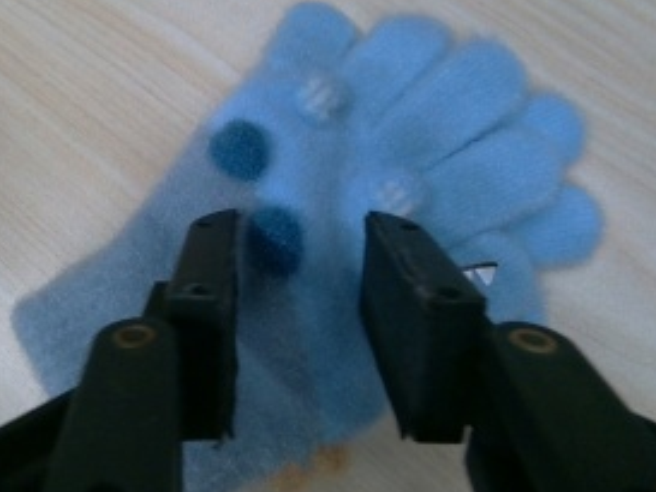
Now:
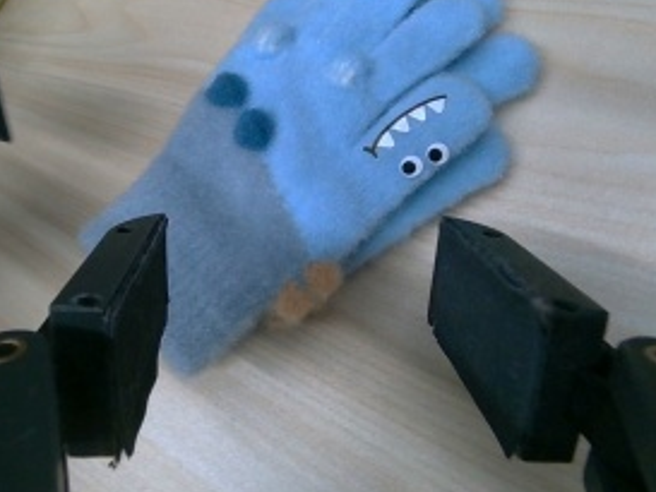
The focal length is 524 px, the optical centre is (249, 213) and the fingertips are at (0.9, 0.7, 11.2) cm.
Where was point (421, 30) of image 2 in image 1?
[490, 168]
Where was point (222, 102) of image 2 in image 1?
[233, 168]
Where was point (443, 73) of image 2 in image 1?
[499, 231]
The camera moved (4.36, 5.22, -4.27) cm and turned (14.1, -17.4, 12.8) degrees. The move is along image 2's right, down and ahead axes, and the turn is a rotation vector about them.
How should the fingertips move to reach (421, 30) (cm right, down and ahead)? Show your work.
In image 1: (490, 168)
Lens distortion: small
With the camera's turn undone = (490, 168) rotated by (-14.1, 17.4, -12.8) degrees = (714, 217)
Disparity in x = 714 - 421 = 293 px
Pixels from centre = 714 - 249 = 465 px
Depth = (focal length * move right - pixels from centre * move ahead) / disparity = (524 * 4.36 - 465 * (-4.27)) / 293 = (2284.64 - (-1985.55)) / 293 = 4270.19 / 293 = 14.6 cm
Right of the camera = (x - centre x) * depth / focal length = (421 - 249) * 14.6 / 524 = 4.8 cm
Down from the camera = (y - centre y) * depth / focal length = (30 - 213) * 14.6 / 524 = -5.1 cm
Offset = (right, down, depth) - fingertips = (4.8, -5.1, 14.6) - (0.9, 0.7, 11.2) = (3.9, -5.8, 3.4) cm
Is that point where the fingertips would close? no
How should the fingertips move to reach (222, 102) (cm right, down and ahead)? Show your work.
In image 1: (233, 168)
Lens distortion: small
With the camera's turn undone = (233, 168) rotated by (-14.1, 17.4, -12.8) degrees = (401, 285)
Disparity in y = 285 - 102 = 183 px
Pixels from centre = 285 - 213 = 72 px
Depth = (focal length * move down - pixels from centre * move ahead) / disparity = (524 * 5.22 - 72 * (-4.27)) / 183 = (2735.28 - (-307.44)) / 183 = 3042.72 / 183 = 16.6 cm
Right of the camera = (x - centre x) * depth / focal length = (222 - 249) * 16.6 / 524 = -0.9 cm
Down from the camera = (y - centre y) * depth / focal length = (102 - 213) * 16.6 / 524 = -3.5 cm
Offset = (right, down, depth) - fingertips = (-0.9, -3.5, 16.6) - (0.9, 0.7, 11.2) = (-1.8, -4.2, 5.4) cm
Is that point where the fingertips would close? no
